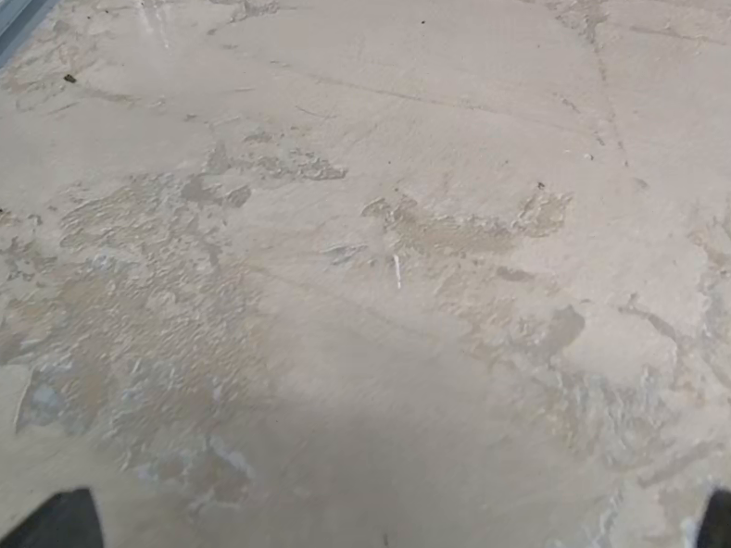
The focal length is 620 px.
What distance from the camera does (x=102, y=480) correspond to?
0.180 meters

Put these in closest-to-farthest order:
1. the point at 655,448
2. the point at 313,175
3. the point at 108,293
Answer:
the point at 655,448 → the point at 108,293 → the point at 313,175

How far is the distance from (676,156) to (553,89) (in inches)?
2.18

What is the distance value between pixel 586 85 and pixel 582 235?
0.076 m

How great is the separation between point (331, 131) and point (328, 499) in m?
0.127

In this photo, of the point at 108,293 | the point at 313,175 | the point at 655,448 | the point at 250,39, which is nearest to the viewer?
the point at 655,448

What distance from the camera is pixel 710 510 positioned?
0.096 m

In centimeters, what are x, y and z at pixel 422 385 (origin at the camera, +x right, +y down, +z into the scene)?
(1.7, 2.9, 19.1)

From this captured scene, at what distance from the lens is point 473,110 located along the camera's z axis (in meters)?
0.248

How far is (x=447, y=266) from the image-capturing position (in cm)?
21.1

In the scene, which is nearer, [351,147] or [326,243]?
[326,243]

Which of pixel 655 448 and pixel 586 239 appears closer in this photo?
pixel 655 448

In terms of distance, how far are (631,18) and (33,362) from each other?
0.903ft

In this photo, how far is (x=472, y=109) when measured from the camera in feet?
0.814

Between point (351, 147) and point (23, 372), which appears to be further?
point (351, 147)

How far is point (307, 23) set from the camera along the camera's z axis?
0.279 m

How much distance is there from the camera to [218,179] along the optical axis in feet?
0.764

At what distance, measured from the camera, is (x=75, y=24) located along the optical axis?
11.07 inches

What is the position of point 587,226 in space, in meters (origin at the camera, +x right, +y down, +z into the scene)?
(0.079, -0.017, 0.218)

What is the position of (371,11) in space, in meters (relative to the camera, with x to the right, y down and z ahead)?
(0.003, -0.118, 0.283)

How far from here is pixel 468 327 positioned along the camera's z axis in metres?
0.200

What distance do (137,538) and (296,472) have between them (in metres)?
0.042

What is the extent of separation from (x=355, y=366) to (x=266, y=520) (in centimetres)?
4.5
